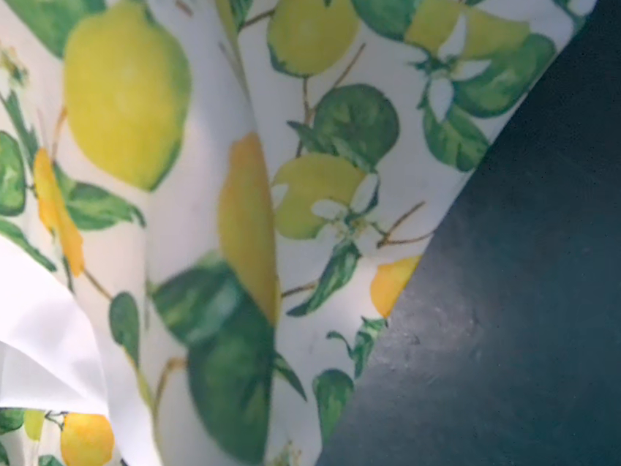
the spot at 371,239 range from camera (mm): 138
distance from camera to the spot at 448,57 (mm): 127
the spot at 407,374 distance from lens (mm): 165
distance from the spot at 562,175 to the spot at 371,239 (mm): 50
the spot at 589,183–the spot at 448,57 distance (mm): 48
estimated depth of the spot at 589,183 (mm): 141
